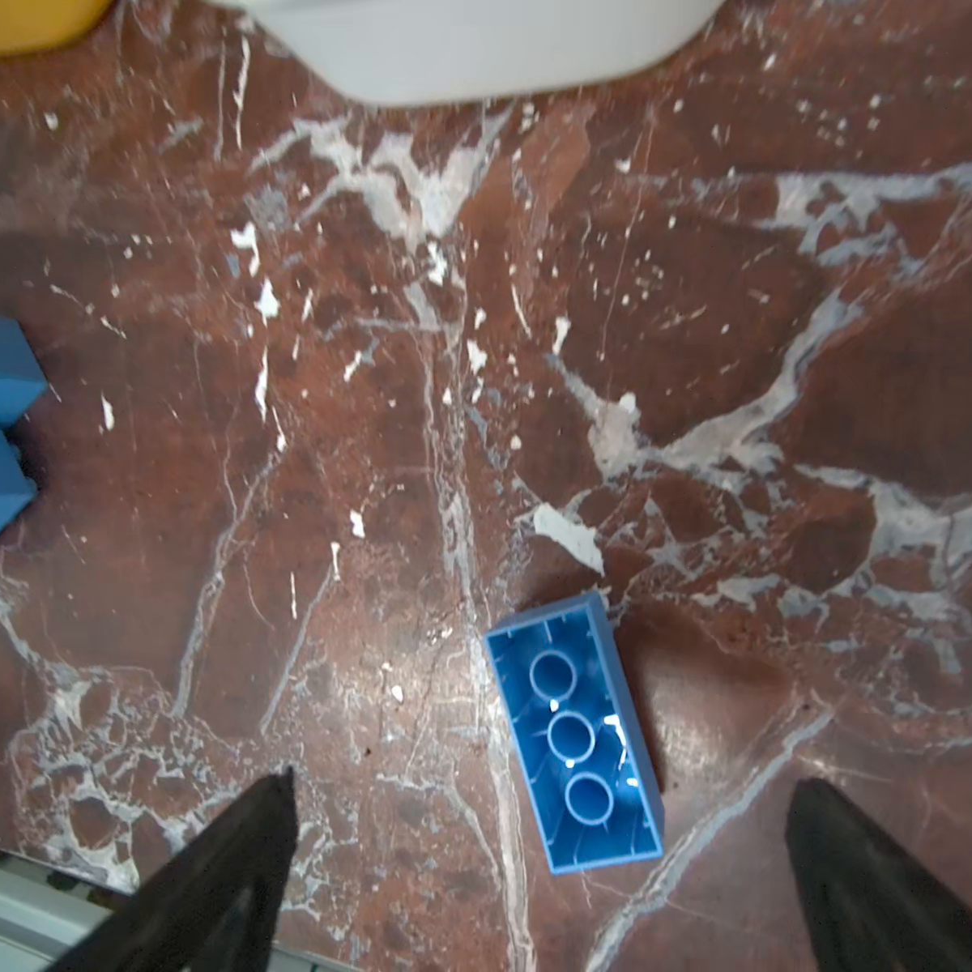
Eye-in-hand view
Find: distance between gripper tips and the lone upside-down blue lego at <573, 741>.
approximately 5.9cm
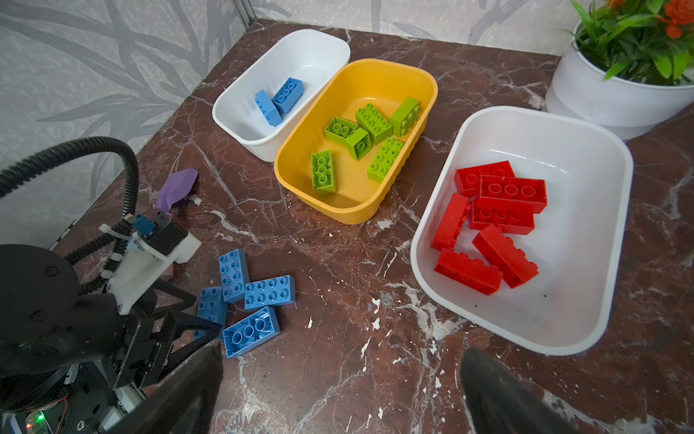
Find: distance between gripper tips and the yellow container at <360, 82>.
approximately 42.0cm
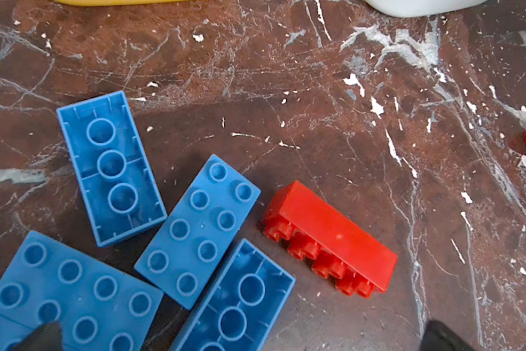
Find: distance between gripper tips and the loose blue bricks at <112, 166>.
approximately 10.7cm
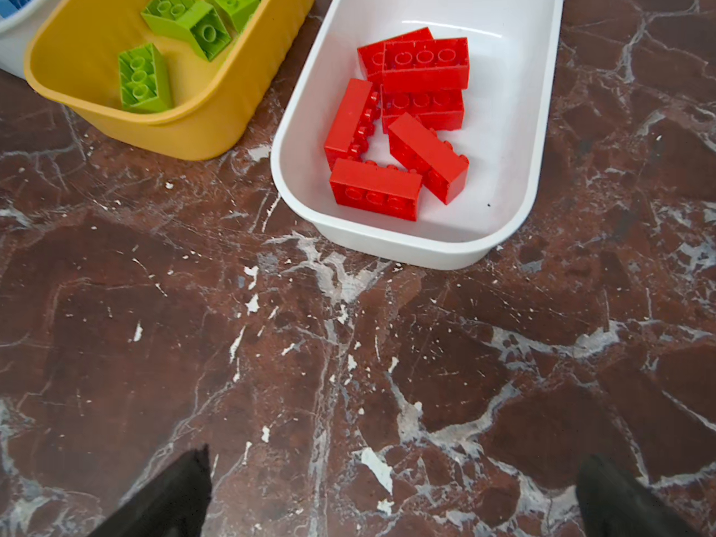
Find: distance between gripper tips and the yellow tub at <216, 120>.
approximately 26.5cm
